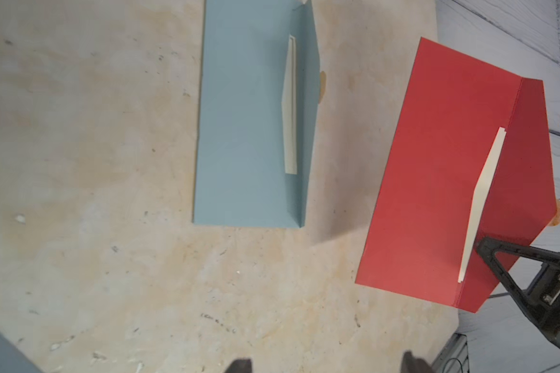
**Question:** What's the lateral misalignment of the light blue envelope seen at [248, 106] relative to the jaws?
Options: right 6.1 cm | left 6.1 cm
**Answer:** left 6.1 cm

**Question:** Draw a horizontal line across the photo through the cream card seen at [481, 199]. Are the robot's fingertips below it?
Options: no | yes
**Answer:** yes

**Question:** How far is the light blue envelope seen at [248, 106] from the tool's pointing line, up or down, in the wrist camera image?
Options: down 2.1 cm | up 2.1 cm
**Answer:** up 2.1 cm

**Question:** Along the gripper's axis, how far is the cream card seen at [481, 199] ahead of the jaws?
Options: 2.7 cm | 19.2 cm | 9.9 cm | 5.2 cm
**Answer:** 19.2 cm

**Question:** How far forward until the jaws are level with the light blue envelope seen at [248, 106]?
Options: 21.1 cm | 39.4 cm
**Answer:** 21.1 cm

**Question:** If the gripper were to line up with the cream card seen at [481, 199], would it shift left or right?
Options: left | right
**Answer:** right

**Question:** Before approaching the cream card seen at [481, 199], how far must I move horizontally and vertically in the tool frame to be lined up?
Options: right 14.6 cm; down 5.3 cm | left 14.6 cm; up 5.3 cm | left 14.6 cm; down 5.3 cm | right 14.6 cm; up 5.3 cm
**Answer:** right 14.6 cm; down 5.3 cm

